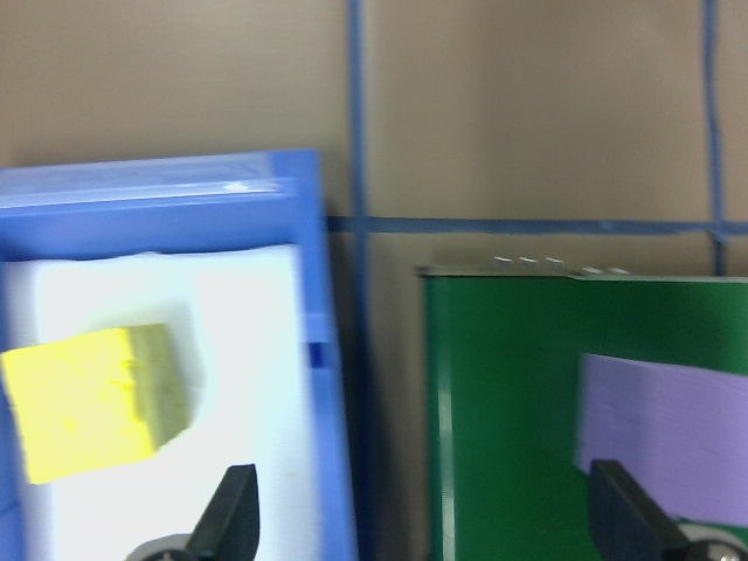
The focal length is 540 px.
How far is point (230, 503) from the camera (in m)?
0.120
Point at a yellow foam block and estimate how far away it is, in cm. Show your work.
Position in the image: (97, 397)
Edges: (81, 336), (112, 465)
Span in the image = √((112 − 81)² + (465 − 336)²) = 133 px
True span ≈ 5.7 cm
Depth = focal length × true span ÷ span in the image = 540 × 5.7 ÷ 133 = 23.1 cm
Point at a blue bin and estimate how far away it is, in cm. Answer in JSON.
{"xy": [231, 201], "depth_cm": 26.9}
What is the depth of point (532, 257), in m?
0.345
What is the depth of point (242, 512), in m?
0.126
